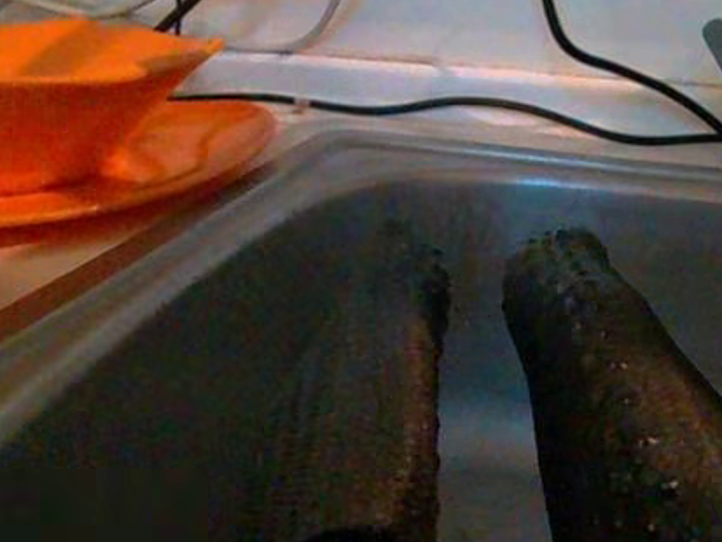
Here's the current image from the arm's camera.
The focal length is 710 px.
(1) What's the 3D distance point x=610, y=284 to point x=25, y=385?
A: 17.1 centimetres B: 31.5 centimetres
Solution: A
(2) Which is the more faraway one, point x=610, y=284 or point x=721, y=208?
A: point x=721, y=208 B: point x=610, y=284
Solution: A
(3) Checking: how far is point x=402, y=275 from my camera right now?
A: 8.6 centimetres B: 4.6 centimetres C: 16.2 centimetres
Solution: A
(4) Find the distance between point x=583, y=173 and the camera.
A: 37.1 centimetres B: 24.6 centimetres
Solution: A
(5) Depth to point x=25, y=385, please.
A: 86.6 centimetres B: 180.8 centimetres C: 19.9 centimetres D: 41.5 centimetres
Solution: C
